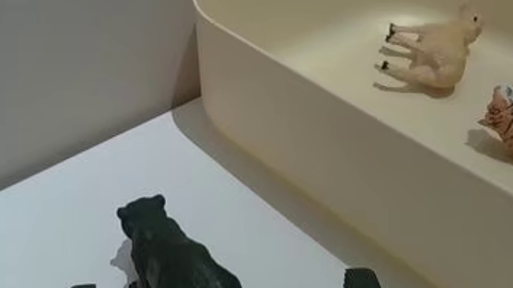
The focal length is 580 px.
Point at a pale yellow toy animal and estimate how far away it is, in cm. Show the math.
Pixel: (439, 53)
Opposite edges: (389, 27), (468, 53)
Span in the image = sqrt((468 - 389)^2 + (53 - 27)^2) = 83 px
Real span ≈ 5.3 cm
Depth = focal length * real span / span in the image = 580 * 5.3 / 83 = 37.0 cm
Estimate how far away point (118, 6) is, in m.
0.30
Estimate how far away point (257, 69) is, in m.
0.28
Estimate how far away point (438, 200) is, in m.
0.23
